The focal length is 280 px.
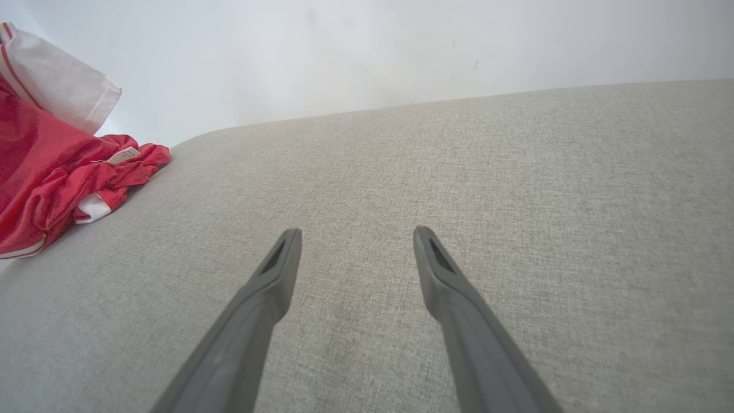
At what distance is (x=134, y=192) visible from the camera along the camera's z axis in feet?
1.15

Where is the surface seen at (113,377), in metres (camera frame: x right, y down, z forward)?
(-0.150, 0.088, 0.158)

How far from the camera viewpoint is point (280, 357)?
0.436ft

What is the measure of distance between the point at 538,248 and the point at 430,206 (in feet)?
0.21

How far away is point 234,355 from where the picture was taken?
6.2 cm

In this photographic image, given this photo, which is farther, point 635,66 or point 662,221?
point 635,66

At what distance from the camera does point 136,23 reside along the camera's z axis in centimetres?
61.6

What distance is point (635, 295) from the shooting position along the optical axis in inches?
4.18

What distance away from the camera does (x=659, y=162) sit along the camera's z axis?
0.15 metres

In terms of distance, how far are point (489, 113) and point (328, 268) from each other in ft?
0.68

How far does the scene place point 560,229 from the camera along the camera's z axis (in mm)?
137

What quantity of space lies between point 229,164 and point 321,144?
113 millimetres

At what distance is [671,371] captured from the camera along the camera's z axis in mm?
87

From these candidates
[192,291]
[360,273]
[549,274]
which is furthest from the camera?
[192,291]

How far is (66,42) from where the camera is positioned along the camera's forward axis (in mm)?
738

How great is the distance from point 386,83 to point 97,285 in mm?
493

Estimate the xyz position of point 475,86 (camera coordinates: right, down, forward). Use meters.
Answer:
(0.179, -0.233, 0.457)

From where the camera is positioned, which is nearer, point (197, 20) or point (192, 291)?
point (192, 291)

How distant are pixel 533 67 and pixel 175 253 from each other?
514 millimetres

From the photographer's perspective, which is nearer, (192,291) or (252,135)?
(192,291)

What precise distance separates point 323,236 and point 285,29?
51.3cm

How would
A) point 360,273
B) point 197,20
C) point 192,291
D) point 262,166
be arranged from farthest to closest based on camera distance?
1. point 197,20
2. point 262,166
3. point 192,291
4. point 360,273

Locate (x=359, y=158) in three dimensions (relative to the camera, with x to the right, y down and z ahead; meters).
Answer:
(-0.006, -0.060, 0.242)
